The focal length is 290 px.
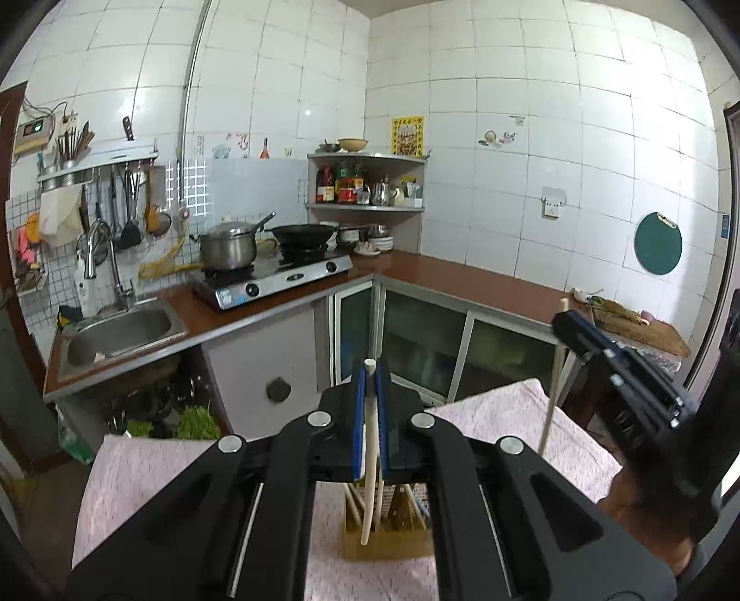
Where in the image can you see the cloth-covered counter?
(139, 475)

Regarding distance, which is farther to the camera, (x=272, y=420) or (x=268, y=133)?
(x=268, y=133)

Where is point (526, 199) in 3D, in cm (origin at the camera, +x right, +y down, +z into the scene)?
(89.6, -54.8, 139.0)

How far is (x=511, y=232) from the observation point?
150.7 centimetres

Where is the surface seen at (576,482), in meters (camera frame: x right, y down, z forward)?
(0.398, 0.360, 0.346)

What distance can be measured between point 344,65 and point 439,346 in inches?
78.39

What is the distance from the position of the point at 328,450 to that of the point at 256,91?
1.715m

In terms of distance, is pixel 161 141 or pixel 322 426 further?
pixel 161 141

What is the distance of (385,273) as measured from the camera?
1.472 metres

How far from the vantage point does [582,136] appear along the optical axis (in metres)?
1.056

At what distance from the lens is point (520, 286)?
1.402 m

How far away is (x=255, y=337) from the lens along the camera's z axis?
3.429 feet

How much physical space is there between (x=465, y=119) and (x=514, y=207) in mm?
627

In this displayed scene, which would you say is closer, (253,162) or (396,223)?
(253,162)

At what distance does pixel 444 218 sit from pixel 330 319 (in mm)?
1000

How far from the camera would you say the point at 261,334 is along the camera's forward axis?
1.068 metres

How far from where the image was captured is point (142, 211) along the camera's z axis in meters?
0.908

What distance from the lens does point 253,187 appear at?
1.392 meters
